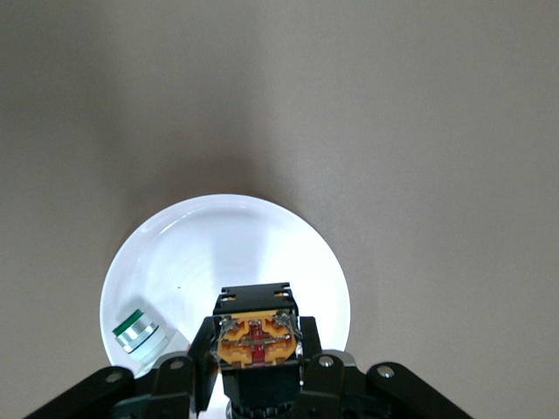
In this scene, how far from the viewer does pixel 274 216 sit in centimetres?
25.2

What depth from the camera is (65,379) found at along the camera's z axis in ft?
0.874

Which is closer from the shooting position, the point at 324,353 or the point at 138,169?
the point at 324,353

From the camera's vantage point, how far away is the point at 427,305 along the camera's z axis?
0.276 metres

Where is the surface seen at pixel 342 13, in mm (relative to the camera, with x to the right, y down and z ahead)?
(45, -147, 249)

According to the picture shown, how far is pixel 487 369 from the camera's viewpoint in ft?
0.932

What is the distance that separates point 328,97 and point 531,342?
266 mm

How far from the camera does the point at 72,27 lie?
0.241 m

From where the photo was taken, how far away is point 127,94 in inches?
9.73

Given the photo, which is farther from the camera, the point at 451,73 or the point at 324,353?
the point at 451,73

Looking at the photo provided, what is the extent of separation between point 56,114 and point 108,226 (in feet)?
0.295

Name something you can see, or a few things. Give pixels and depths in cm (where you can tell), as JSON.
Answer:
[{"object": "green ring", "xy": [138, 333]}, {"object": "plate", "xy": [237, 245], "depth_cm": 25.7}, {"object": "switch", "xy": [255, 326], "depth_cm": 13.9}]

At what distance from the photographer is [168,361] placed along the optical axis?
0.117 m

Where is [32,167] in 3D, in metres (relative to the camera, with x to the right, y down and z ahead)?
(-0.185, -0.033, 0.249)

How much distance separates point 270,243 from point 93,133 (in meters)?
0.154

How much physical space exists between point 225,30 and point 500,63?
211mm

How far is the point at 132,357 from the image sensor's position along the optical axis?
0.238 meters
